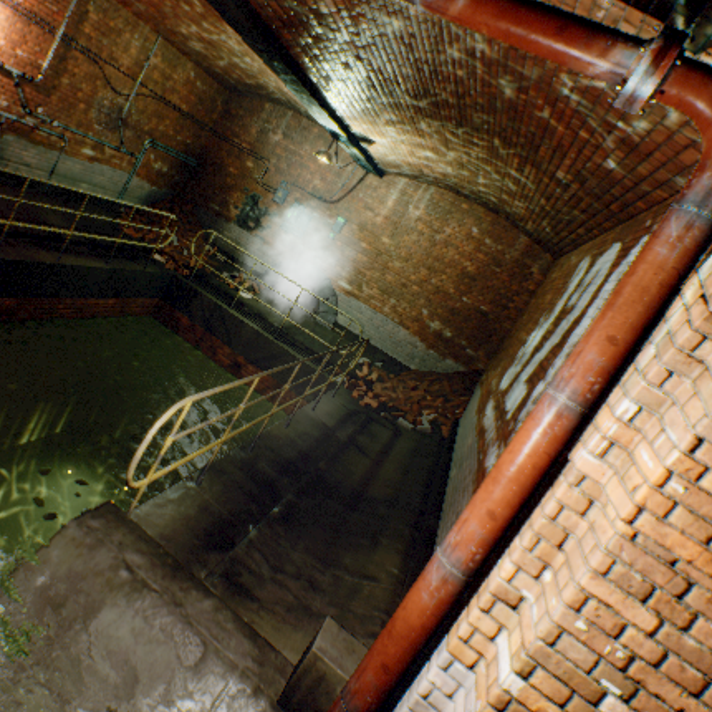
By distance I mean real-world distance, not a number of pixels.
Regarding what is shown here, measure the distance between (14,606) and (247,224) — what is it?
1169 cm

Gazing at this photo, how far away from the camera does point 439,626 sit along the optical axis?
117 inches

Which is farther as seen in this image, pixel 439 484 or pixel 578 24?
pixel 439 484

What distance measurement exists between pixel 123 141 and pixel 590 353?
37.3 ft

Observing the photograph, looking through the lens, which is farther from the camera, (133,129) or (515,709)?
(133,129)

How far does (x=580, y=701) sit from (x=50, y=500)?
35.6 feet

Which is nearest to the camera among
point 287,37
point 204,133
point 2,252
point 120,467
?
point 287,37

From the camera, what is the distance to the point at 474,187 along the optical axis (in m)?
10.6

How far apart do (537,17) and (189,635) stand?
397 centimetres

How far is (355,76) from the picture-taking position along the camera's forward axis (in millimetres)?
6418

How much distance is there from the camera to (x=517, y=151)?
665 centimetres

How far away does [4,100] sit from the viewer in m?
7.94

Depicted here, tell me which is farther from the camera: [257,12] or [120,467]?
[120,467]

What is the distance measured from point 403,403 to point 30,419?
7.74m

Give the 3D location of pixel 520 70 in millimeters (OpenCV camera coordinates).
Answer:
(1356, -2409, 4386)

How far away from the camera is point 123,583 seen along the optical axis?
11.4 ft

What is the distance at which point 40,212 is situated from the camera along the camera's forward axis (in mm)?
9327

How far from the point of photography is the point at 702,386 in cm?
226

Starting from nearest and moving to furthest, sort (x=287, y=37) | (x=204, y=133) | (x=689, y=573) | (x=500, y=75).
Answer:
1. (x=689, y=573)
2. (x=500, y=75)
3. (x=287, y=37)
4. (x=204, y=133)

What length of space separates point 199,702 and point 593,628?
7.29ft

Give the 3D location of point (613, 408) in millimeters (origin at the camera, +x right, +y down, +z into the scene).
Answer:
(1115, 205, 2575)

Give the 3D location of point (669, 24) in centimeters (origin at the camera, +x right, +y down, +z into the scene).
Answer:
(160, -172, 277)

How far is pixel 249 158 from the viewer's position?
1342 cm
